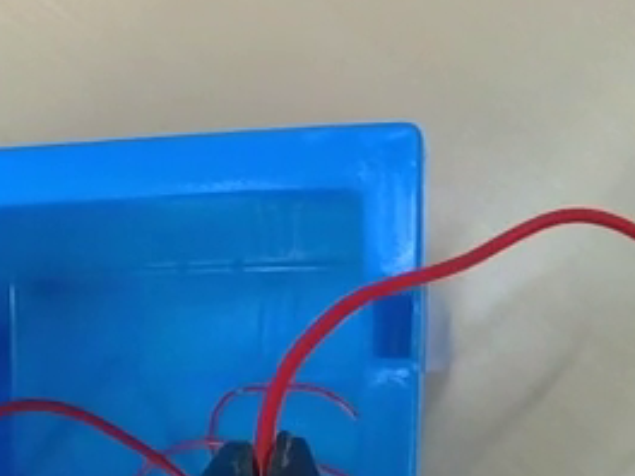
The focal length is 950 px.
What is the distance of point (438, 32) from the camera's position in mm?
291

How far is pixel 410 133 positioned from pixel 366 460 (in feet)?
0.19

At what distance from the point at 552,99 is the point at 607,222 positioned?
39 millimetres

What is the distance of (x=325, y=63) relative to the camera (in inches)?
11.64

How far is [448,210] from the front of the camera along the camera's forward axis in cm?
28.3

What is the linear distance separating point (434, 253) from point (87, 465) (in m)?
0.12

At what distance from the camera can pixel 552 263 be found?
0.906ft

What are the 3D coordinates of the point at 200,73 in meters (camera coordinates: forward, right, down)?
(0.302, -0.036, -0.051)

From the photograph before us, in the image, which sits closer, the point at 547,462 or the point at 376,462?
the point at 376,462

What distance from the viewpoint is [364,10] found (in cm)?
29.6

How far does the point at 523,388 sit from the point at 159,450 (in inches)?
4.33

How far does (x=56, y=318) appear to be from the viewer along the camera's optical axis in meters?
0.29

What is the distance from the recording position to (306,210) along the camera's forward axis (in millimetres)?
197

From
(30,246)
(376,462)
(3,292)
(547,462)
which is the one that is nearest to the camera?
(376,462)

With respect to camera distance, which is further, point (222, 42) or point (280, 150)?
point (222, 42)

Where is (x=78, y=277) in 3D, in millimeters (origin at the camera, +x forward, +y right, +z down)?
(295, -74, 13)

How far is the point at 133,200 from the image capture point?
18.2cm

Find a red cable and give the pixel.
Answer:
(585,215)
